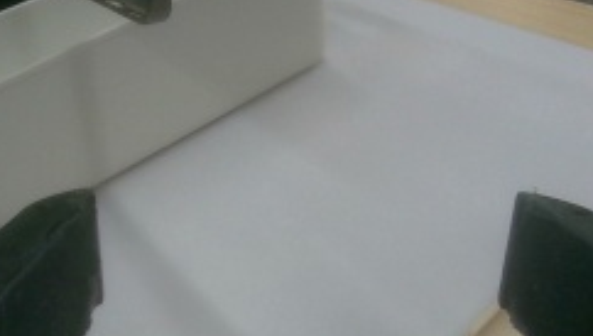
Camera distance of the bin at (101, 96)?
=> about 0.297 m
What's the depth to point (378, 219)?
=> about 0.285 m
Compute the depth of point (113, 315) in camera coordinates.
=> about 0.257 m
